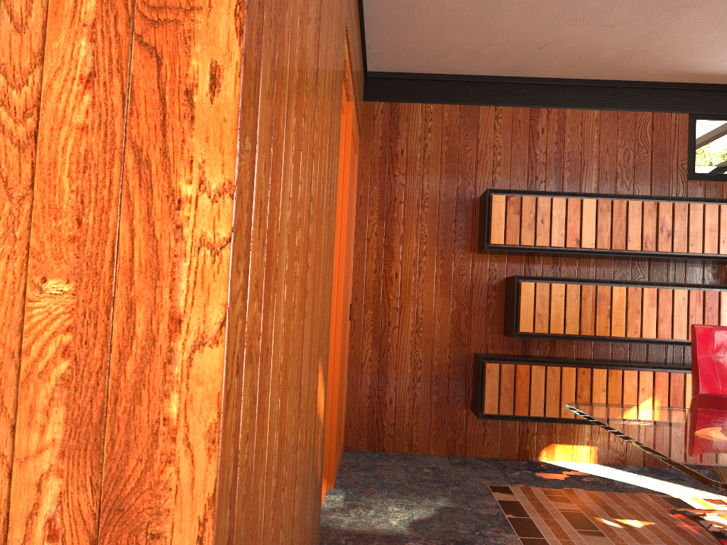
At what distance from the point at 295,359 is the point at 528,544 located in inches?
66.9

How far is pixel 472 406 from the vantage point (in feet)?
13.7

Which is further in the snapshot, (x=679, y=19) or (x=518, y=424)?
(x=518, y=424)

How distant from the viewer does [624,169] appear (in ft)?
14.0

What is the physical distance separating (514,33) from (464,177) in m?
1.00

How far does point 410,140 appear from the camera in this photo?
14.2 feet

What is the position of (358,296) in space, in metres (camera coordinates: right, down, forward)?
(-0.04, 0.17, 4.27)

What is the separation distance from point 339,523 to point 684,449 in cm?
163

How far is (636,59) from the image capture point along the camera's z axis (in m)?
3.92

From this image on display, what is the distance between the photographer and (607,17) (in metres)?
3.39

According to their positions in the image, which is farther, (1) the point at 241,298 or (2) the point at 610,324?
(2) the point at 610,324

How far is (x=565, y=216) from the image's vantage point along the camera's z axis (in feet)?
13.0

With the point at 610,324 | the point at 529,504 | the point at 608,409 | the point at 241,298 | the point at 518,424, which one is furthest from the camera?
the point at 518,424

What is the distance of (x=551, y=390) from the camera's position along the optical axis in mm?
3882

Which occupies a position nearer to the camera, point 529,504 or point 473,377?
point 529,504

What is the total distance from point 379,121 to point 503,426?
2.23 meters

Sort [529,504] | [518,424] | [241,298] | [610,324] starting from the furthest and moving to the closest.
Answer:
[518,424], [610,324], [529,504], [241,298]

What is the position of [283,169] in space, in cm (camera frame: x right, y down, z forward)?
(-15, -20, 121)

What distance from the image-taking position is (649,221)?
3.92 m

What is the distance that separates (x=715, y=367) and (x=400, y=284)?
1930 millimetres

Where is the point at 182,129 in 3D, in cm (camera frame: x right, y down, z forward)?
(-24, -19, 84)

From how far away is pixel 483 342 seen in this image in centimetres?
423

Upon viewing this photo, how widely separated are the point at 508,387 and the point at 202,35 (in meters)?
3.40
